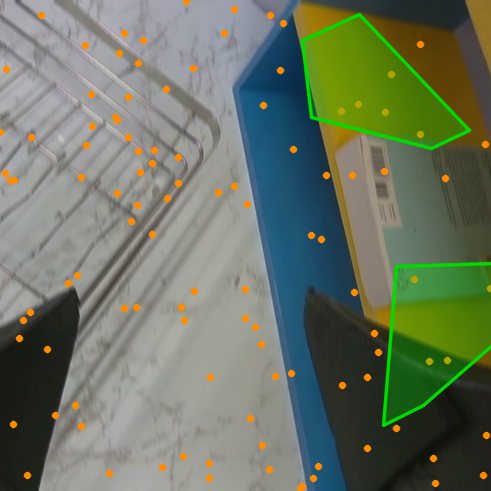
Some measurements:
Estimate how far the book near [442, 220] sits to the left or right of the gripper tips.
19.9 centimetres right.

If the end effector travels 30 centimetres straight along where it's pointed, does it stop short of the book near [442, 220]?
Nope.

